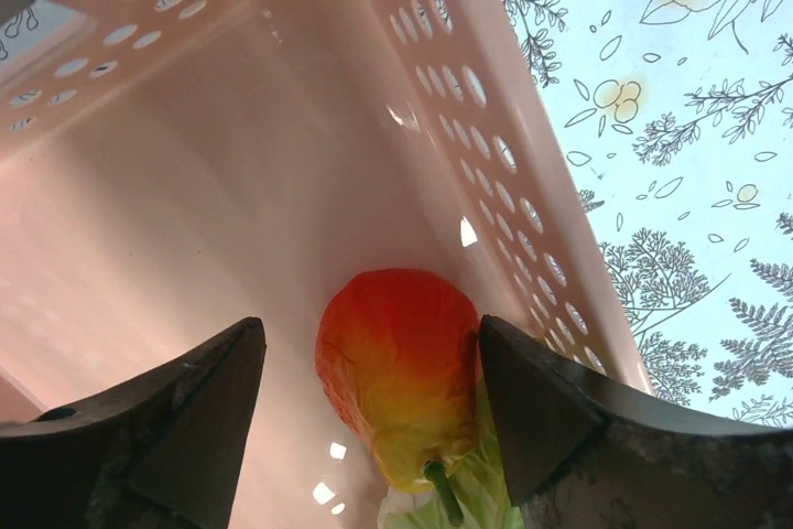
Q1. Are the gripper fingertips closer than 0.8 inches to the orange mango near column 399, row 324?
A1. yep

